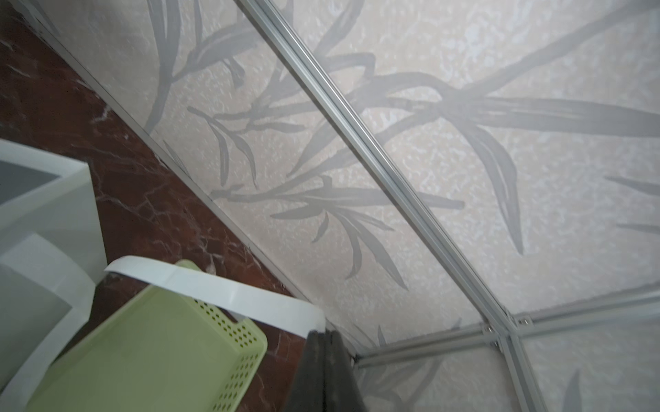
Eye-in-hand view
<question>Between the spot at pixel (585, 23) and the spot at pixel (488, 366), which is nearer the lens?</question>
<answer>spot at pixel (585, 23)</answer>
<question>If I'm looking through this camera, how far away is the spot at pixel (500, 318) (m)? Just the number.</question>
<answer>0.456</answer>
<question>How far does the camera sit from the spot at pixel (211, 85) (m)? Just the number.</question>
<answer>0.458</answer>
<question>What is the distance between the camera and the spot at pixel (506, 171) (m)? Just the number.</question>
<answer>0.369</answer>
